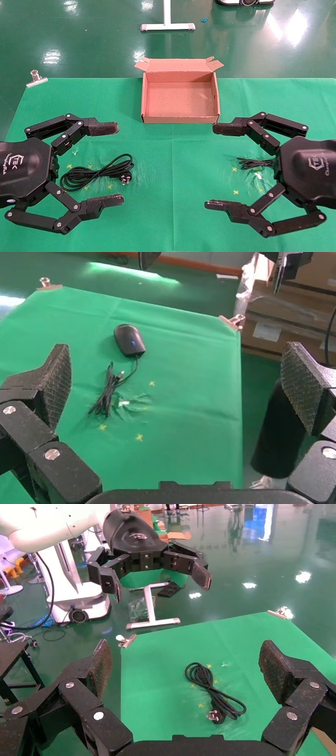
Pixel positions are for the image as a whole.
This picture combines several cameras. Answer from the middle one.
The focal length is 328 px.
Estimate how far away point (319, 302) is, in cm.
168.6
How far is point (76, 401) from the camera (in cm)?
61.7
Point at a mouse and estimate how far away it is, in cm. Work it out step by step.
Location: (128, 338)
Endpoints: (118, 346), (140, 335)
Size in pixels = √((140 - 118)² + (346 - 335)²) = 25 px
Physical size ≈ 5.8 cm
Depth = focal length · physical size / size in pixels = 328 · 5.8 / 25 = 76.1 cm
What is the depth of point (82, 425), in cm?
57.5
